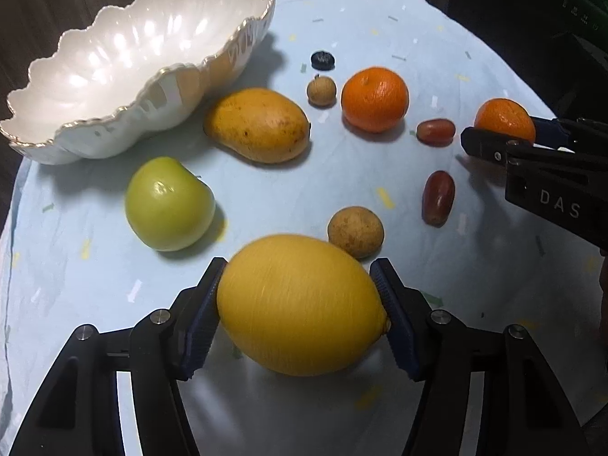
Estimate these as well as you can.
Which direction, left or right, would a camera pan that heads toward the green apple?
left
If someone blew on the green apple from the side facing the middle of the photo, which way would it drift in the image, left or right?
left
